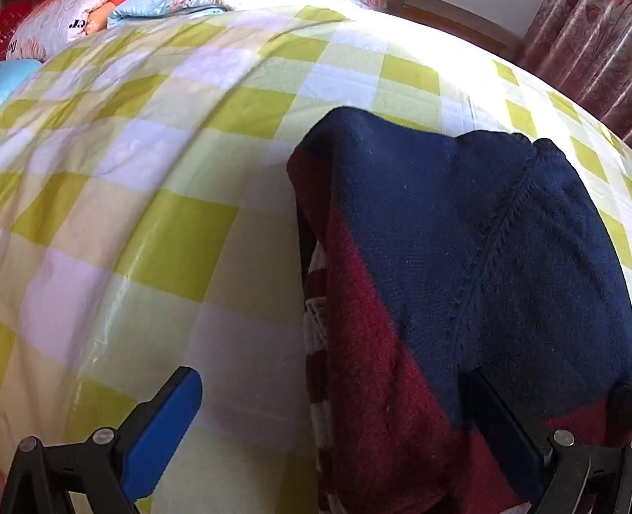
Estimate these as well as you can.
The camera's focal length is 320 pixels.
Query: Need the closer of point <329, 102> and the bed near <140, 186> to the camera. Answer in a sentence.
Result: Comparing point <329, 102> with the bed near <140, 186>, the nearer to the camera is the bed near <140, 186>.
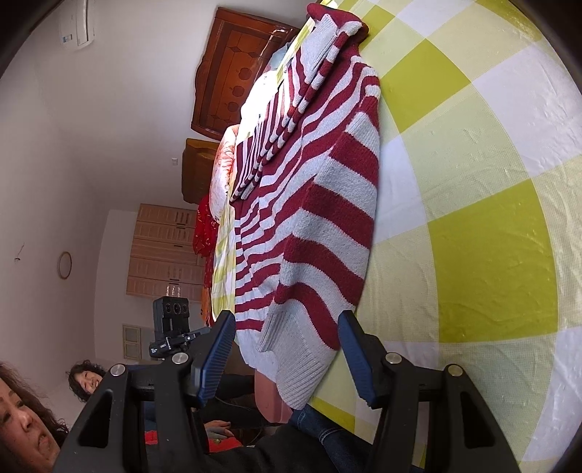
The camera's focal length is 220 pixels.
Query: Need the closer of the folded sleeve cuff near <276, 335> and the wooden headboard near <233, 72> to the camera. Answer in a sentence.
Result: Comparing the folded sleeve cuff near <276, 335> with the wooden headboard near <233, 72>, the nearer to the camera is the folded sleeve cuff.
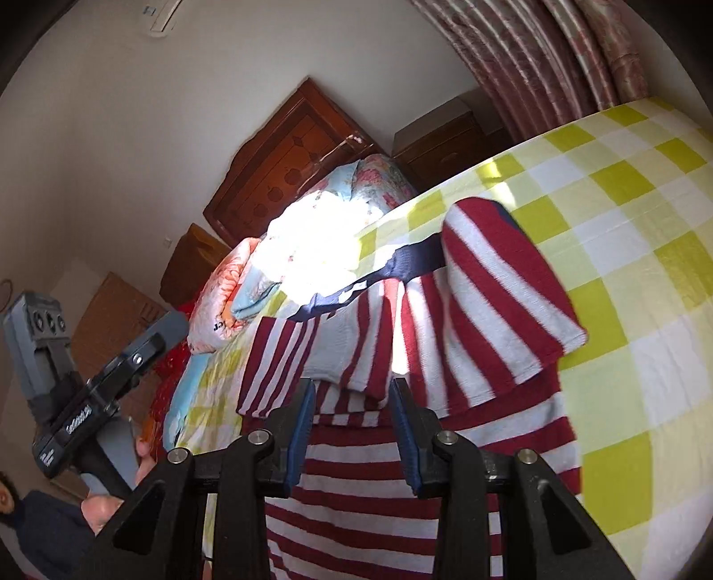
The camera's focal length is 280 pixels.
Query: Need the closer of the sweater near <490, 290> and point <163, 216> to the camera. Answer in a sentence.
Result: Comparing the sweater near <490, 290> with point <163, 216>, the nearer to the camera is the sweater near <490, 290>.
